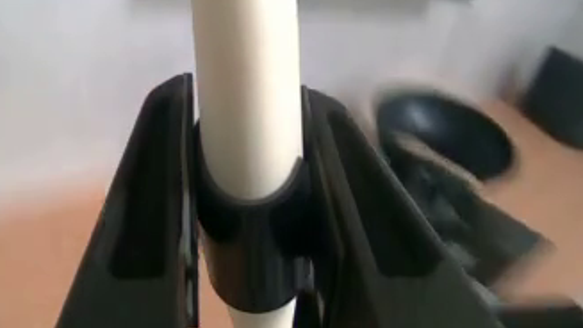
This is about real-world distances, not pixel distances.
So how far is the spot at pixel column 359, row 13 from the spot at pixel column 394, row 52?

about 21.1 centimeters

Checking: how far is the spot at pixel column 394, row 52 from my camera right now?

about 131.0 centimeters

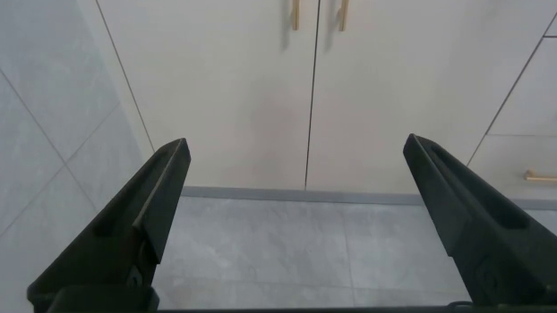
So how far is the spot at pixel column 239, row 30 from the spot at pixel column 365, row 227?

about 68.7 centimeters

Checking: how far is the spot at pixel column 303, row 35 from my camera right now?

about 56.3 centimeters

